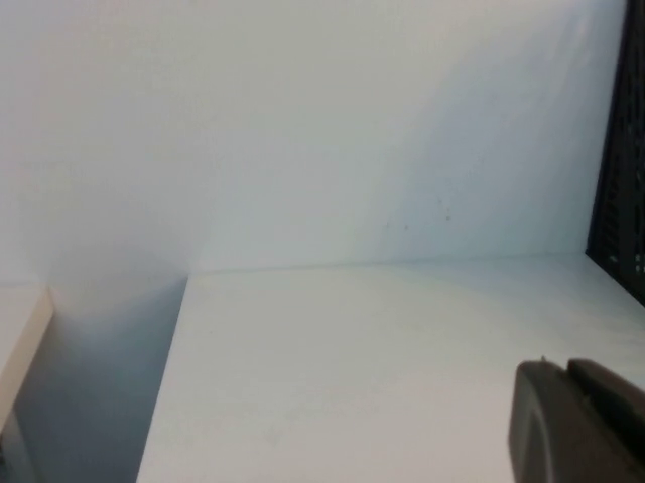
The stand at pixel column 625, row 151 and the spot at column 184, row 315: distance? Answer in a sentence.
Measured point to point, the stand at pixel column 625, row 151 and the spot at column 184, row 315 are 0.425 m apart.
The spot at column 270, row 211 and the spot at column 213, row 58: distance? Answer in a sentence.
Measured point to point, the spot at column 270, row 211 and the spot at column 213, row 58 are 0.148 m apart.
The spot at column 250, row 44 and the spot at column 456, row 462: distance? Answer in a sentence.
Measured point to point, the spot at column 250, row 44 and the spot at column 456, row 462 are 0.363 m apart.
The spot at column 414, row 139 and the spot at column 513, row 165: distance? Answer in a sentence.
Measured point to point, the spot at column 414, row 139 and the spot at column 513, row 165 are 0.104 m apart.
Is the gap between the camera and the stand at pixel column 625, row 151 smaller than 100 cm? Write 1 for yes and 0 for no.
1
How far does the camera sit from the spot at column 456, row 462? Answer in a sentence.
The range from the camera to the spot at column 456, row 462 is 0.371 m.
